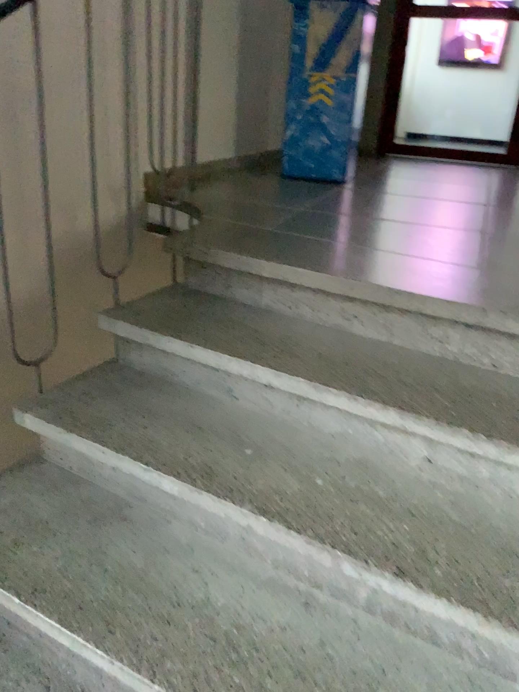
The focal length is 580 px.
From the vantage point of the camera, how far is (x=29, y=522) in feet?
4.38

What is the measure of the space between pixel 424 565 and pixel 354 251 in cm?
102

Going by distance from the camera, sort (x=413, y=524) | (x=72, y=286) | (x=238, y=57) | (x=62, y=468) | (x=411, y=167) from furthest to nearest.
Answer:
(x=411, y=167) → (x=238, y=57) → (x=72, y=286) → (x=62, y=468) → (x=413, y=524)

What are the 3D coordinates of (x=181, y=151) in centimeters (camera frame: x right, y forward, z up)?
(-37, 275, 89)

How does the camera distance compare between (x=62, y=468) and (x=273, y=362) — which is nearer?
(x=273, y=362)

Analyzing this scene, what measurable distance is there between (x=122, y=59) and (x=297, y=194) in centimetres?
94

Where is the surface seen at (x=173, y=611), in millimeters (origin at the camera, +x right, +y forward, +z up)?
(-169, 1138, -537)

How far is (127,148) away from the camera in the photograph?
2402mm

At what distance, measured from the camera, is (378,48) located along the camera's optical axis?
4.56 meters

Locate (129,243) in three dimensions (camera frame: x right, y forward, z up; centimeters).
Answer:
(-57, 257, 42)

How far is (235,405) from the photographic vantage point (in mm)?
1528

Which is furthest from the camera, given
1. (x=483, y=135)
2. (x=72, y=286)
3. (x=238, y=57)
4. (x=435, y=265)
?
(x=483, y=135)

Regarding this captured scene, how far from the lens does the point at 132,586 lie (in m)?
1.18

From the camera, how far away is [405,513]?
1.19 m

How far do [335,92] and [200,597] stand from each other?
2567mm

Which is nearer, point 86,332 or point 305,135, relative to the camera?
point 86,332

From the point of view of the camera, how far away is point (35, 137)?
6.18 ft

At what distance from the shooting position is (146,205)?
8.40 ft

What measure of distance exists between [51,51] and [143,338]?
1.06m

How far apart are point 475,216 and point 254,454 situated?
1.68 m

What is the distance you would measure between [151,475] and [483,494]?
0.73m

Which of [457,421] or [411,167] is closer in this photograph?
[457,421]

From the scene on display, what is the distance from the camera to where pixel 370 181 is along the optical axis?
3396 millimetres
